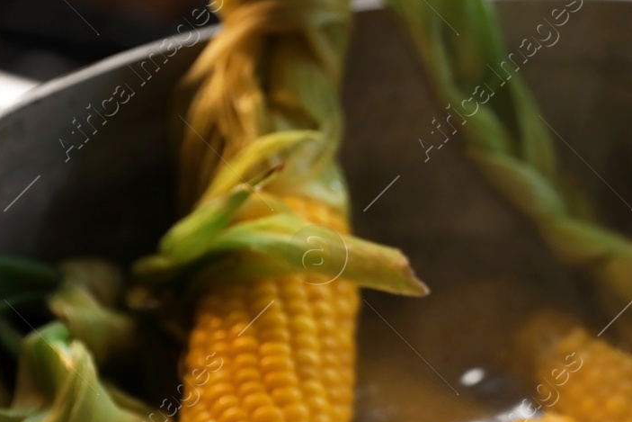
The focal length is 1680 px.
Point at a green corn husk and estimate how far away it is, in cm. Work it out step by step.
Position in the image: (269, 231)
Opposite edges: (180, 220), (410, 264)
Size in pixels = √((410 − 180)² + (264 − 220)²) = 234 px
Real size ≈ 6.2 cm
Distance from the camera = focal length × real size ÷ size in pixels = 1680 × 6.2 ÷ 234 = 44.5 cm
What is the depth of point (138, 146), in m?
0.474
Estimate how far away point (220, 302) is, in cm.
44.7
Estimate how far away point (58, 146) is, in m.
0.452
